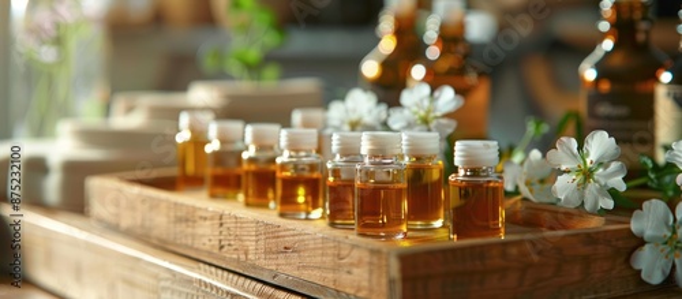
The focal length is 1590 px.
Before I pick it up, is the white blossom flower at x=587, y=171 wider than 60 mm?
No
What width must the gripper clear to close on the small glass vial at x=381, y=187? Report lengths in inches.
Looks like 1.0 in.
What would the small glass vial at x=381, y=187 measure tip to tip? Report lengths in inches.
It's 2.0 in long.
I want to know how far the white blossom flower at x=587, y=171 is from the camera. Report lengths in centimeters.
Roughly 77.3 cm.
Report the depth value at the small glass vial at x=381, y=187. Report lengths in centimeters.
It's 75.6 cm away.
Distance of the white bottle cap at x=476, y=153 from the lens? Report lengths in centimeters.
Close to 74.7 cm.
